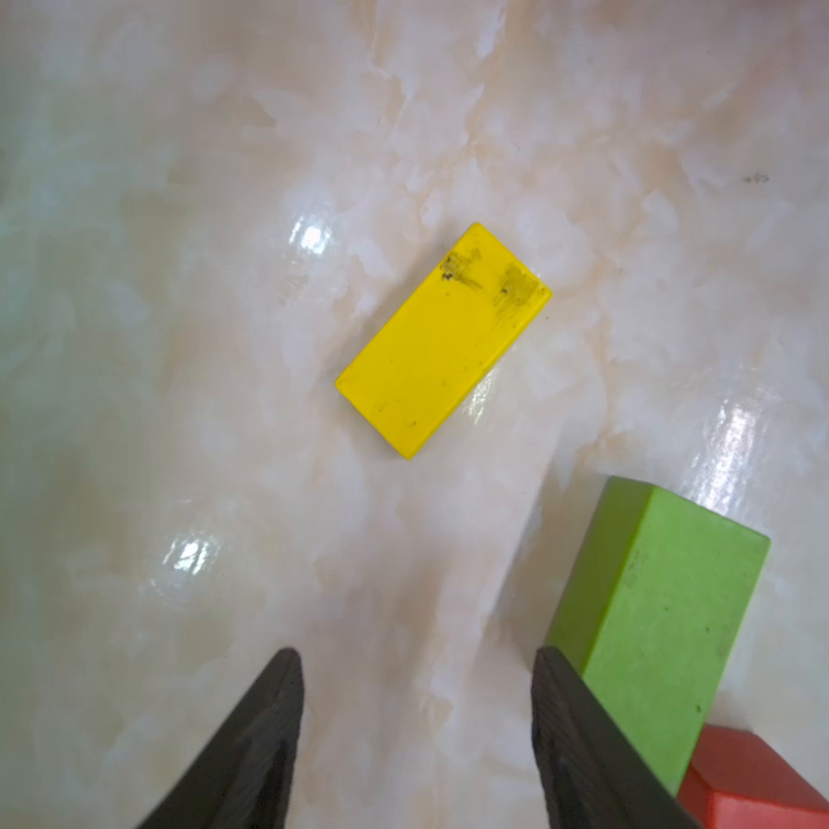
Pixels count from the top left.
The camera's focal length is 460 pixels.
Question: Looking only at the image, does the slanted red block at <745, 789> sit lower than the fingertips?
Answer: yes

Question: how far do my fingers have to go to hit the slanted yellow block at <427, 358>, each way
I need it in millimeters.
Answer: right: 1 millimeter; up: 41 millimeters; forward: 58 millimeters

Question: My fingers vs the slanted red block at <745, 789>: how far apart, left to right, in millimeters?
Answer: right: 74 millimeters

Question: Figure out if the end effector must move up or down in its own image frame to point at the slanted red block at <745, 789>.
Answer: down

